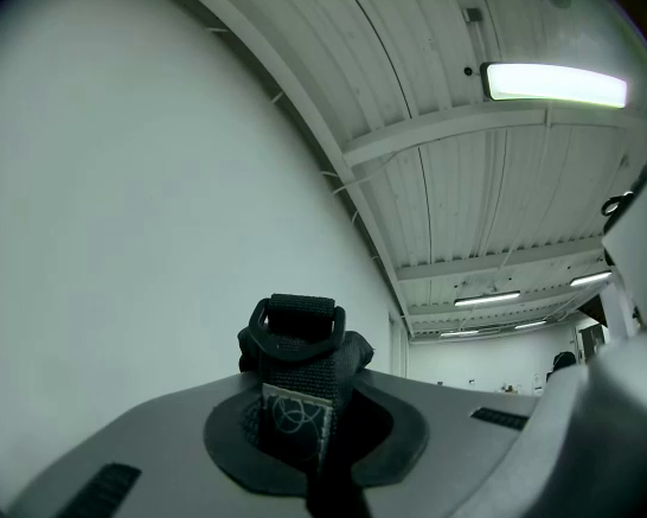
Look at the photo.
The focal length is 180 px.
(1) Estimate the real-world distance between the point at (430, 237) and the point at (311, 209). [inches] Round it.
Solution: 59 in
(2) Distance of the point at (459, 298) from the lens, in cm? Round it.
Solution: 272 cm
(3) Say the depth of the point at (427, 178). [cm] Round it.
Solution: 125 cm
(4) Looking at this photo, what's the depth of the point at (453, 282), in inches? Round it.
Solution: 93 in
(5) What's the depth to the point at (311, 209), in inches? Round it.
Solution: 35 in
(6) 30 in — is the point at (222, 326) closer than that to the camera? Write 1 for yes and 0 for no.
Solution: 1
